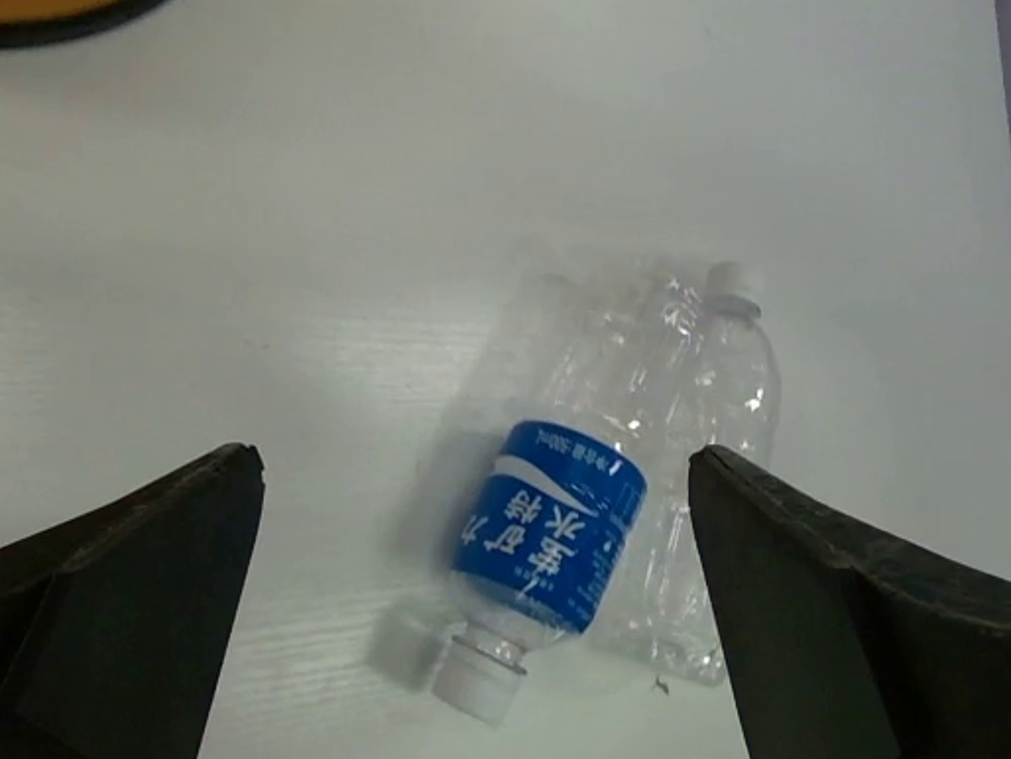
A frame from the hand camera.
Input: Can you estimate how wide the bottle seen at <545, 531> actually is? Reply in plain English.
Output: A gripper closing on the bottle seen at <545, 531> needs an opening of about 62 mm.
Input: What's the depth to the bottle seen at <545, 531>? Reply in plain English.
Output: From the viewpoint of this photo, the bottle seen at <545, 531> is 295 mm away.
